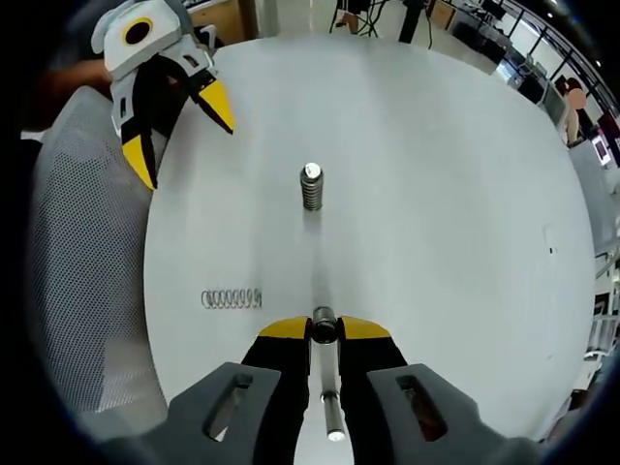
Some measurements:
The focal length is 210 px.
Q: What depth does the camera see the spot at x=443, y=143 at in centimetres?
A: 20.2
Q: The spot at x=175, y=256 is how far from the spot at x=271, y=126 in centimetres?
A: 16.8
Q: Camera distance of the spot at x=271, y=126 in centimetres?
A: 20.1
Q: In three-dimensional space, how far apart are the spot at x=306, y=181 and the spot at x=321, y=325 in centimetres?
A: 8.8
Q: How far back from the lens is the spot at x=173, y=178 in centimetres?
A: 18.4
